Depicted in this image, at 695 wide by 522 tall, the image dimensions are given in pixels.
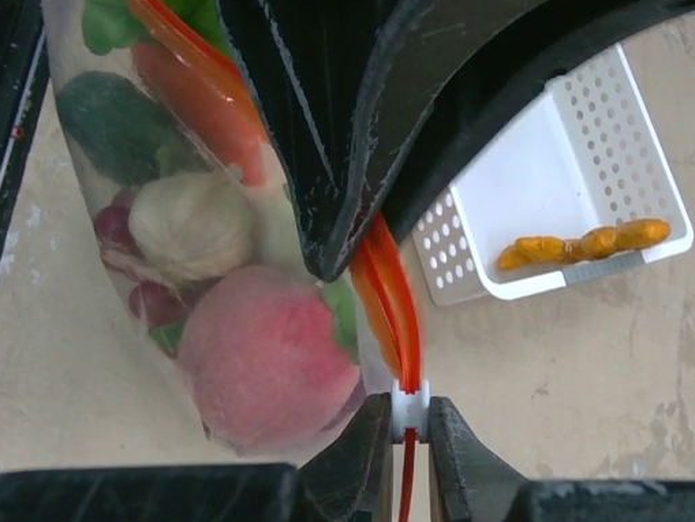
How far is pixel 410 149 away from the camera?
0.128 m

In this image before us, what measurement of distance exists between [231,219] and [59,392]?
192mm

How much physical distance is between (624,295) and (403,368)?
1.414 ft

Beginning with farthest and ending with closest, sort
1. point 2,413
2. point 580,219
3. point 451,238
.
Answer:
point 580,219 → point 451,238 → point 2,413

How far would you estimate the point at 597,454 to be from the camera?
1.472 ft

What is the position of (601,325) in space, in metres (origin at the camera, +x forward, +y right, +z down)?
(0.486, 0.218, 0.056)

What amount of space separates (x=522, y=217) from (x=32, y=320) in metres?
0.355

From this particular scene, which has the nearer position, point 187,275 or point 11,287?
point 187,275

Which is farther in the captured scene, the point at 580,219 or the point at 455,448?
the point at 580,219

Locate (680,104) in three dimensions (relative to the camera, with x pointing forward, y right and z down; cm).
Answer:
(61.0, 36.6, -17.3)

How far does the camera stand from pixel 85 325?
363mm

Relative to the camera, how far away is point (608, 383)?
472 millimetres

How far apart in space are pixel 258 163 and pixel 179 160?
3.7 cm

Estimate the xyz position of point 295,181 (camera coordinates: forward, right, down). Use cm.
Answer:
(15.3, -1.3, -2.0)

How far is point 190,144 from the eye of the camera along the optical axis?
220 millimetres

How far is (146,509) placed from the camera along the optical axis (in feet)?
0.111

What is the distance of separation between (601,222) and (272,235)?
38.9 cm

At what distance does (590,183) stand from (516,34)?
45.5cm

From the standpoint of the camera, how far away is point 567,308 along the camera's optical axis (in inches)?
18.86

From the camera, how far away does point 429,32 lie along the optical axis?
90mm

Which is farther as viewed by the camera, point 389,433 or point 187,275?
point 187,275

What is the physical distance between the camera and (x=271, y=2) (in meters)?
0.129

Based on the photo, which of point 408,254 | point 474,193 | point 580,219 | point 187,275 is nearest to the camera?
point 187,275
